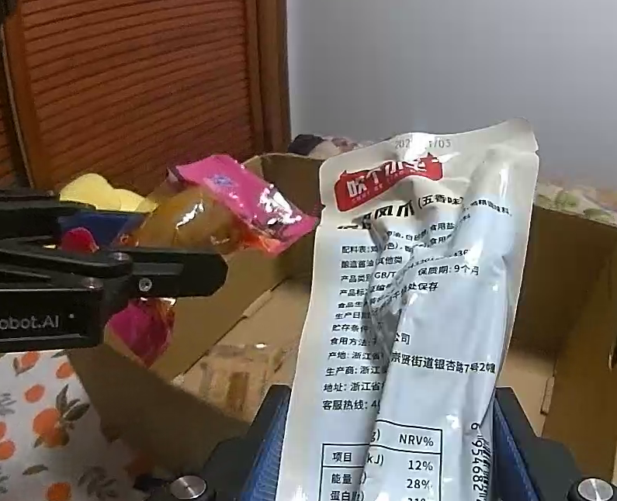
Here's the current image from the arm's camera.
Now determine: point (86, 321) or the tall white pouch at pixel (403, 381), which is farther from the camera?
point (86, 321)
What's the distance between point (428, 19) and the tall white pouch at pixel (403, 381)?
2106 mm
how far away is point (556, 5) from the camera in this shot
1554 mm
